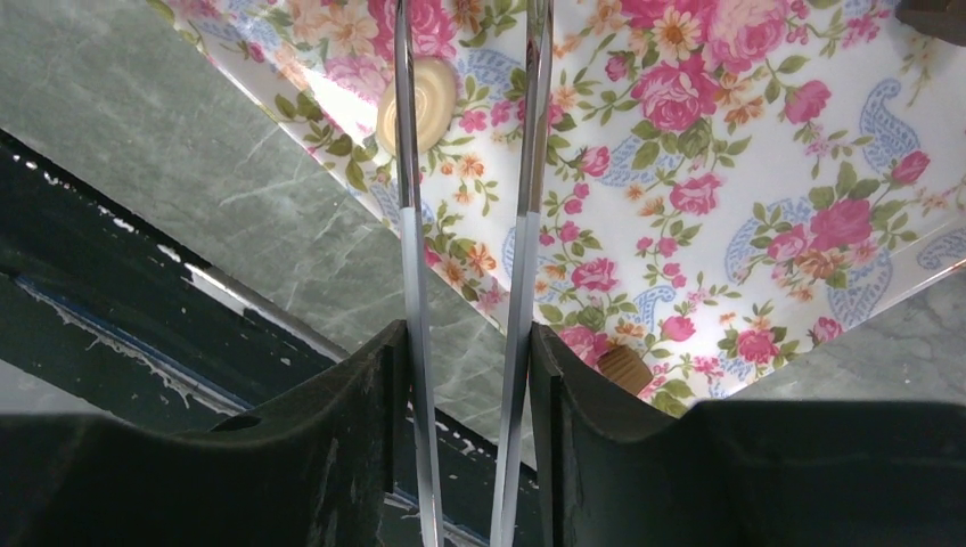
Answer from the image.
Query: What's the remaining forward stroke to the floral tray seen at 755,202 (cm)? Reply in plain English.
Result: 7.0 cm in the pointing direction.
Query: Do I correct left or right to get aligned with the floral tray seen at 755,202? Reply in plain English.
Result: Confirmed: right.
